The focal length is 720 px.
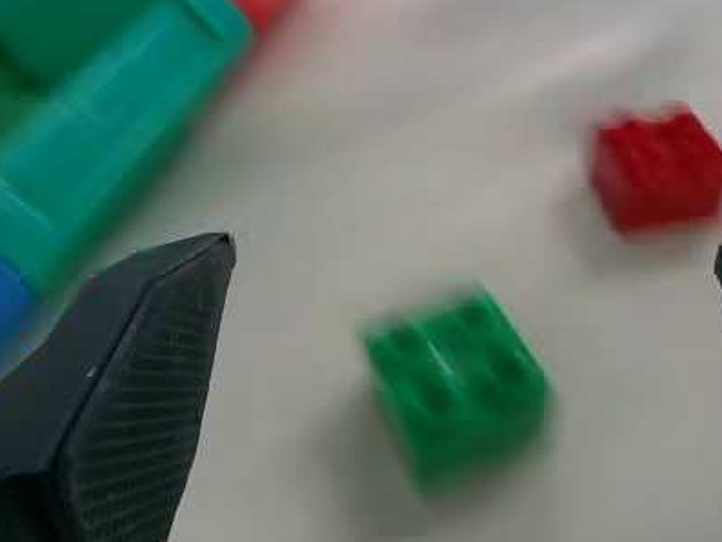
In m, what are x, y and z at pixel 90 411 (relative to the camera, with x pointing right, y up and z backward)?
(-0.023, -0.012, -0.064)

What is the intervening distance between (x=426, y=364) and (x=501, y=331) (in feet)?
0.059

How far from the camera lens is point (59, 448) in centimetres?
6.0

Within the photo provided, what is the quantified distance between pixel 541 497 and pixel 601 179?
9.9 centimetres

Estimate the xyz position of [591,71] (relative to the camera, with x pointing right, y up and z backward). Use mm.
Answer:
(85, 73, -253)

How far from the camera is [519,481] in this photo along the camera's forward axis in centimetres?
15.1

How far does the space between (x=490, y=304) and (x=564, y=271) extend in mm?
39

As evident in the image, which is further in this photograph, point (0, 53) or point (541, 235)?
point (0, 53)

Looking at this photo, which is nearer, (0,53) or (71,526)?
(71,526)

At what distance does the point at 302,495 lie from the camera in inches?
6.18

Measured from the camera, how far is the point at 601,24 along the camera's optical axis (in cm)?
27.5

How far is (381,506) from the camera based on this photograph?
0.500 ft

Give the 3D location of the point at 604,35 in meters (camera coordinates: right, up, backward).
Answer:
(0.096, 0.093, -0.269)

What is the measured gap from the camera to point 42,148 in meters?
0.184

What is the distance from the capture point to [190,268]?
8.8 centimetres

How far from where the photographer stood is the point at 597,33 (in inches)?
10.64

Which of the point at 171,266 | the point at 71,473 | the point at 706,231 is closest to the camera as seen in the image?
the point at 71,473

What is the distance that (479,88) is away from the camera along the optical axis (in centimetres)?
25.4

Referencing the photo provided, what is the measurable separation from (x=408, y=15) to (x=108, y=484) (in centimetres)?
26.9

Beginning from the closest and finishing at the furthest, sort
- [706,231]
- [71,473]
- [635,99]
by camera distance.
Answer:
[71,473] → [706,231] → [635,99]

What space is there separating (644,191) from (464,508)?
0.097 metres

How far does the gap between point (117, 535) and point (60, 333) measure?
0.064 feet

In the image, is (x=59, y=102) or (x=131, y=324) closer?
(x=131, y=324)
